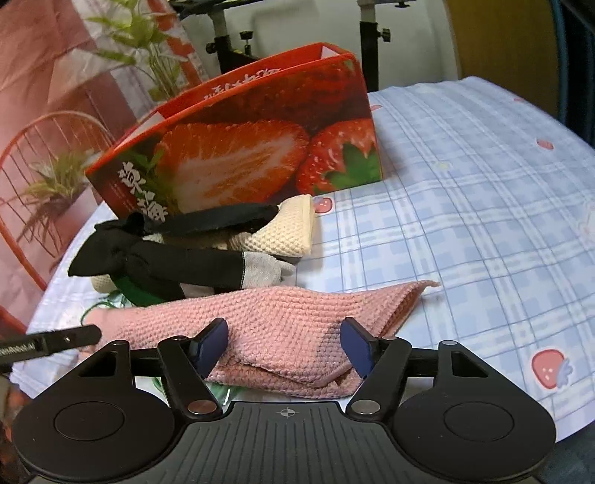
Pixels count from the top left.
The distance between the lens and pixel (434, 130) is 28.4 centimeters.
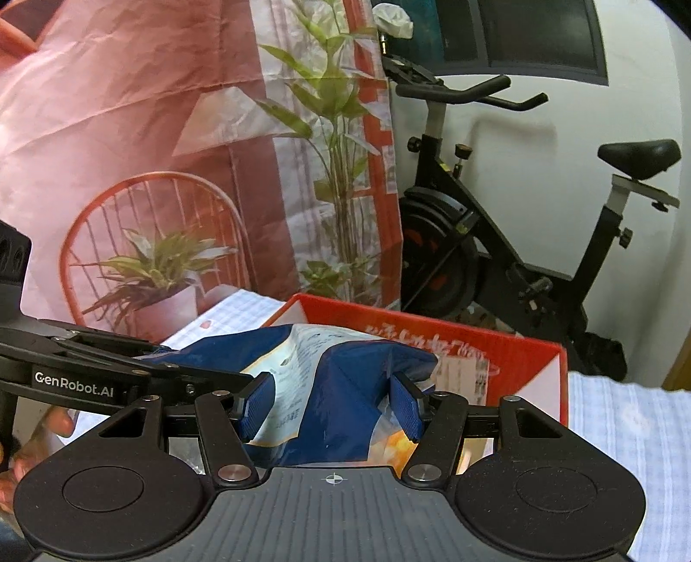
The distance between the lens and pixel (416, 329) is 32.1 centimeters.
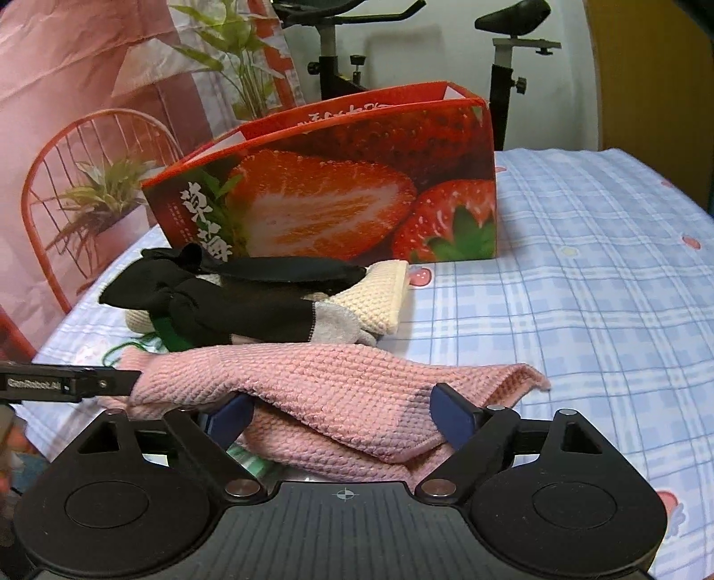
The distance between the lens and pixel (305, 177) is 23.3 centimeters.
